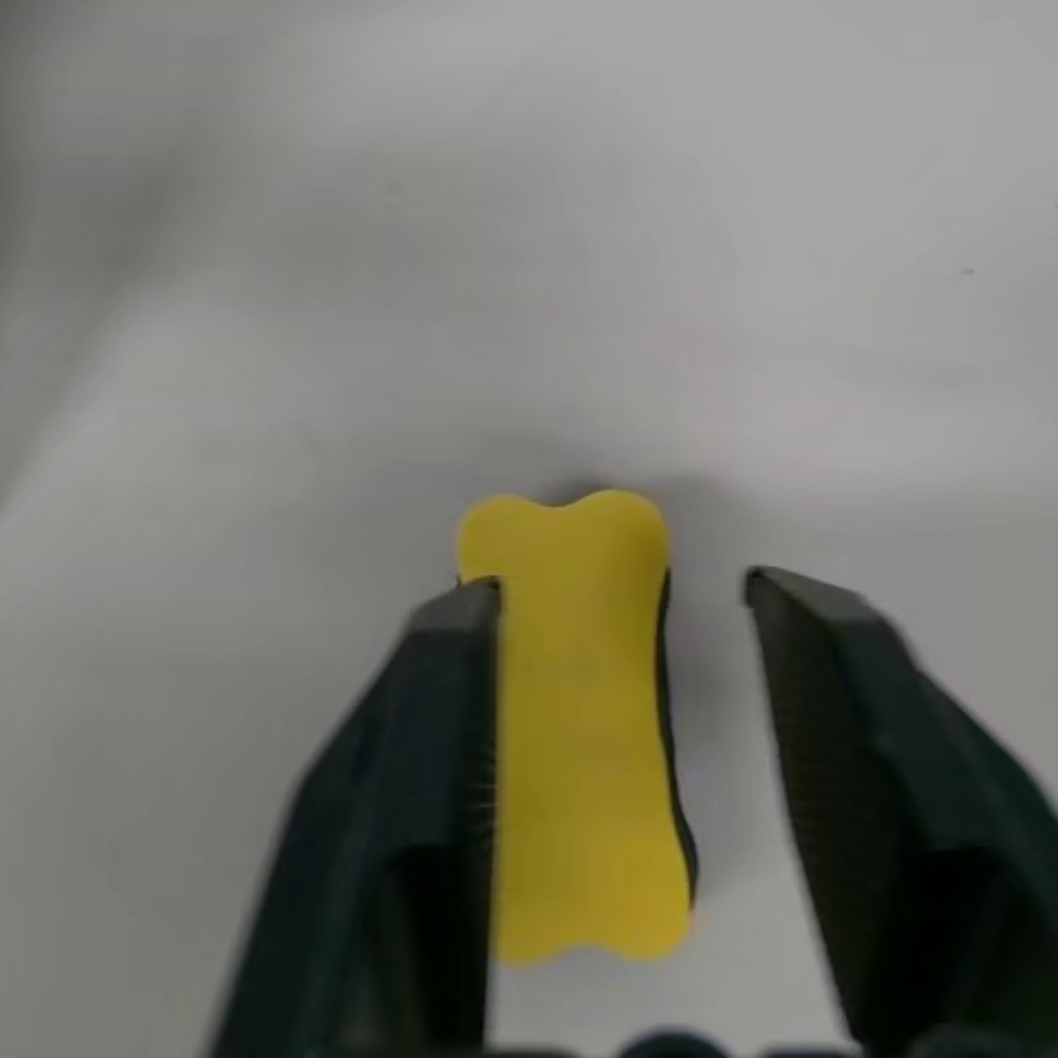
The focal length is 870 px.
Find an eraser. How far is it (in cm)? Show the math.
Pixel: (578, 750)
Edges: (560, 505), (593, 947)
Apparent span = √((593 - 560)² + (947 - 505)²) = 443 px
Actual span ≈ 5.8 cm
Distance from the camera = focal length · actual span / apparent span = 870 · 5.8 / 443 = 11.4 cm
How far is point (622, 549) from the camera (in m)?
0.12
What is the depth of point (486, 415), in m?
0.15
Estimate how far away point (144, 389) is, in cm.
15.0
